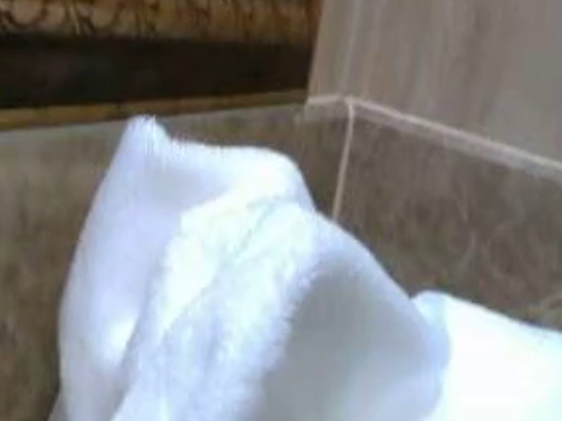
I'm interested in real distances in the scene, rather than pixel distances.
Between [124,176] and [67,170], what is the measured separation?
0.03 metres

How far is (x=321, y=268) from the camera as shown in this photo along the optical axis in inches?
8.37

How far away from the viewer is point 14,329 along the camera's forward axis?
0.26 m

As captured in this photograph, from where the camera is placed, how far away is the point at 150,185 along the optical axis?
25.2cm

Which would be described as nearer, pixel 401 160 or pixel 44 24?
pixel 44 24

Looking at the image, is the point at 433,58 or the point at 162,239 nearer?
the point at 162,239

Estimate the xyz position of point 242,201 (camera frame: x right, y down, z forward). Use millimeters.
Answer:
(-16, -2, 251)

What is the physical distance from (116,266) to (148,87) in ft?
0.24

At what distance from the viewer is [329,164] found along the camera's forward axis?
0.49m

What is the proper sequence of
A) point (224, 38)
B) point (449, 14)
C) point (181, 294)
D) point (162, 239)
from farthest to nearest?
1. point (449, 14)
2. point (224, 38)
3. point (162, 239)
4. point (181, 294)

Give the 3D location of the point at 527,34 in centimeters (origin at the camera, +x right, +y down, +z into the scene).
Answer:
(16.2, -8.7, 46.9)

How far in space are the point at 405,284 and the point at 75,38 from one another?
32.5 cm

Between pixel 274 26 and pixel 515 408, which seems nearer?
pixel 515 408

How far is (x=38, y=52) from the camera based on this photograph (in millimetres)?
233

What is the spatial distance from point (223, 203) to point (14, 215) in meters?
0.09

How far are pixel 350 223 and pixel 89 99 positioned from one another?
0.952 feet

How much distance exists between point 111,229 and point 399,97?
1.009 ft

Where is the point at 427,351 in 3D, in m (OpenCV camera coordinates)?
(0.057, 0.043, 0.267)

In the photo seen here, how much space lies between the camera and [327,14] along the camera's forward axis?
48.8 centimetres

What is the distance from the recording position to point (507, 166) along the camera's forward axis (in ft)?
1.53

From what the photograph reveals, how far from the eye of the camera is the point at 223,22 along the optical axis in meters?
0.32

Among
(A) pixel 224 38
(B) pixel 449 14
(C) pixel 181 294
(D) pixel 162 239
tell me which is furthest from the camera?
(B) pixel 449 14

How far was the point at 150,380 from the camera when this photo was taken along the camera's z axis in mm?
193
